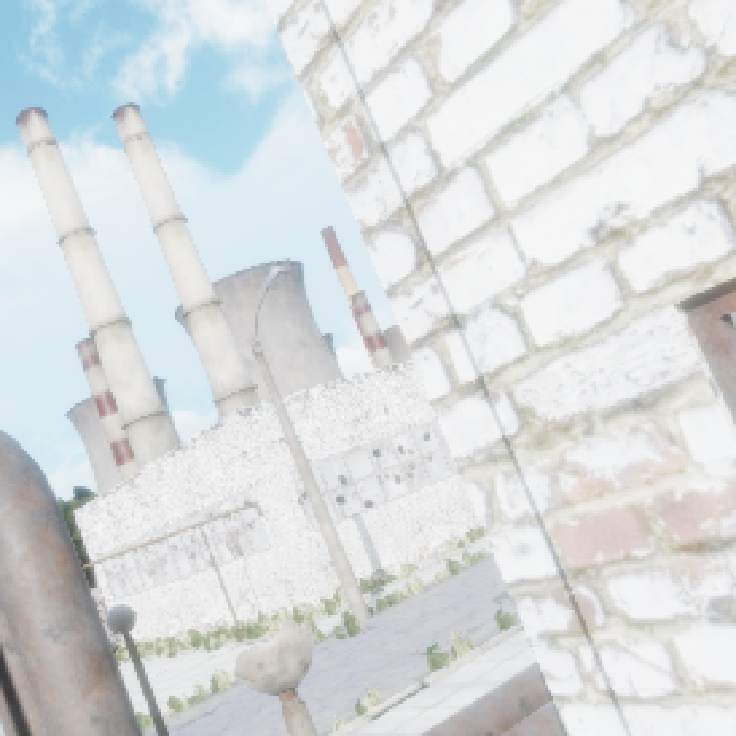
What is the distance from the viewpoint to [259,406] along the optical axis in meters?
32.0

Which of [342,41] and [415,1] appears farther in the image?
[342,41]

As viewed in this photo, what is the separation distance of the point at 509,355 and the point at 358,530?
3017 centimetres

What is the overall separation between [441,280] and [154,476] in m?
35.3

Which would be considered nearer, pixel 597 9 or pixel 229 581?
pixel 597 9

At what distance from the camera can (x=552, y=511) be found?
338 cm

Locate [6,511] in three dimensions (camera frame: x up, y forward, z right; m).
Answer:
(-0.93, 5.18, -2.34)

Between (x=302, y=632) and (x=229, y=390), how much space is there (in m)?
52.5

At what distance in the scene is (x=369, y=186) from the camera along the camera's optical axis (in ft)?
12.2

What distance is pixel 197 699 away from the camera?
21136 mm

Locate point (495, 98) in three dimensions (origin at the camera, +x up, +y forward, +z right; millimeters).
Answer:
(924, 3228, 412)

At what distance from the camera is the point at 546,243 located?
3.19 metres

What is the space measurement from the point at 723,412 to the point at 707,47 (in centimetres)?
106

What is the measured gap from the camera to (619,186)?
2976 mm

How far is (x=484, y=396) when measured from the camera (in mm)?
3504

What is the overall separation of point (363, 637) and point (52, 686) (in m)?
18.0

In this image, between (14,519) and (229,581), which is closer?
(14,519)

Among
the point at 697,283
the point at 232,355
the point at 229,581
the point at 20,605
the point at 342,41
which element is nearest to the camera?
the point at 697,283

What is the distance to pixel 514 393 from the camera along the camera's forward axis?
340cm

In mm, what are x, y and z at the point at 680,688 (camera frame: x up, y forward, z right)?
(-1141, 3143, 1070)

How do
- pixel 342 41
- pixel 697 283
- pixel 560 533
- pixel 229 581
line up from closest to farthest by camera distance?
pixel 697 283, pixel 560 533, pixel 342 41, pixel 229 581

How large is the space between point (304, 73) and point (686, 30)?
64.7 inches

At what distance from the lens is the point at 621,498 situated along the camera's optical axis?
3168 millimetres
